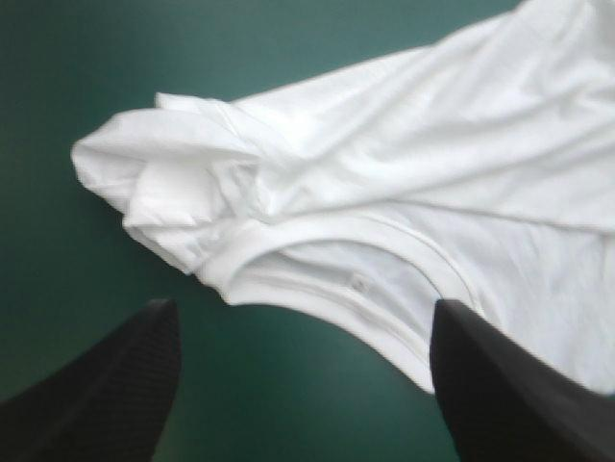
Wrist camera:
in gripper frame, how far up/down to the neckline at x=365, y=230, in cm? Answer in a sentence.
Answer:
It's 6.1 cm down.
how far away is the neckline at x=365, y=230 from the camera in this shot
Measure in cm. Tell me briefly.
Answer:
Looks like 33.2 cm.
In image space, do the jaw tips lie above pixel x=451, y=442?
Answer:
Yes.
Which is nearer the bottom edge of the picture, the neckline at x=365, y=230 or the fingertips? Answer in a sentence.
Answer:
The fingertips are nearer the bottom of the picture than the neckline at x=365, y=230.
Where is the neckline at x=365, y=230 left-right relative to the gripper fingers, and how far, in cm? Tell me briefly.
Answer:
For the neckline at x=365, y=230: 4.3 cm right.
